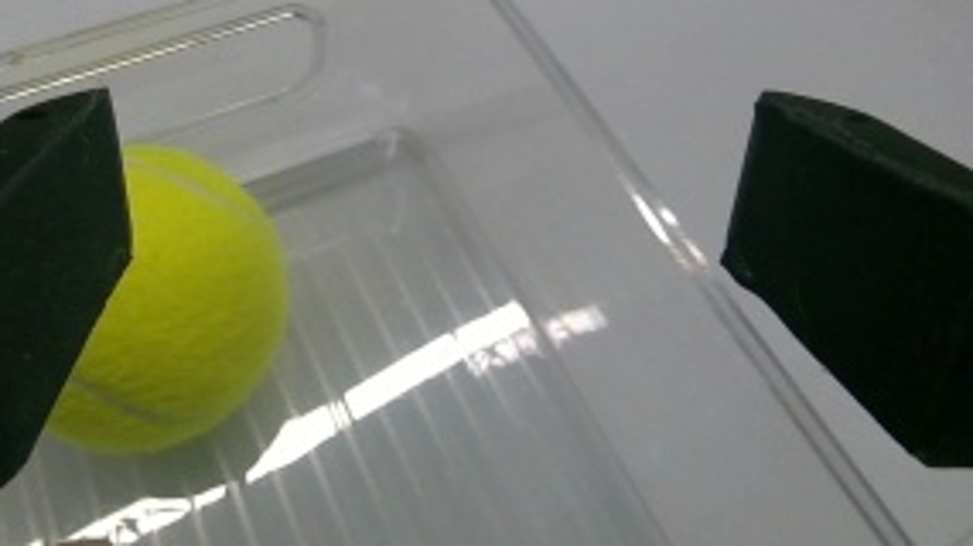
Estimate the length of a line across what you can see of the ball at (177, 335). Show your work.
Actual size ≈ 5.9 cm
Endpoints: (145, 452), (223, 172)
Size in the image = sqrt((223 - 145)^2 + (452 - 172)^2) = 291 px
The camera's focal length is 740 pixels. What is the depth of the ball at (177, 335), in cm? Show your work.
Distance = focal length * actual size / size in the image = 740 * 5.9 / 291 = 15.0 cm
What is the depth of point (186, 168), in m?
0.156
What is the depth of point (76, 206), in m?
0.087
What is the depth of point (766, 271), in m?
0.093
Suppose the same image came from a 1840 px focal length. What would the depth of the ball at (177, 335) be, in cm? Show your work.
Distance = focal length * actual size / size in the image = 1840 * 5.9 / 291 = 37.3 cm
